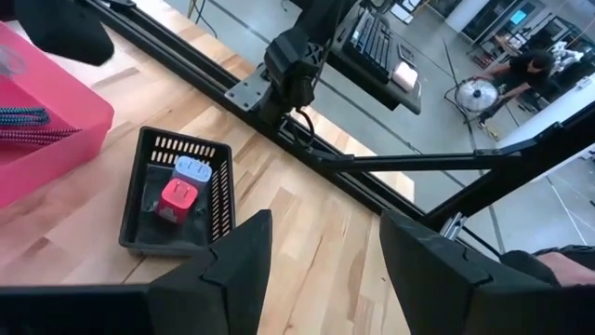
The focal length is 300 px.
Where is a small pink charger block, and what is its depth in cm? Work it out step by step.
Pixel: (178, 194)
Edge pixels: (167, 218), (185, 183)
Apparent size = √((185 - 167)² + (218 - 183)²) = 39 px
Real size ≈ 4.6 cm
Depth = focal length × real size / apparent size = 300 × 4.6 / 39 = 35.4 cm
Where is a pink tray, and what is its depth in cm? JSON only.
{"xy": [44, 87], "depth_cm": 35.4}
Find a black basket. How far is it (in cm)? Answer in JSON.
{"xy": [152, 236], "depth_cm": 33.7}
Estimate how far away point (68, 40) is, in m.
0.21
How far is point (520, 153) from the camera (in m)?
0.43
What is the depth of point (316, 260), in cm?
43.5
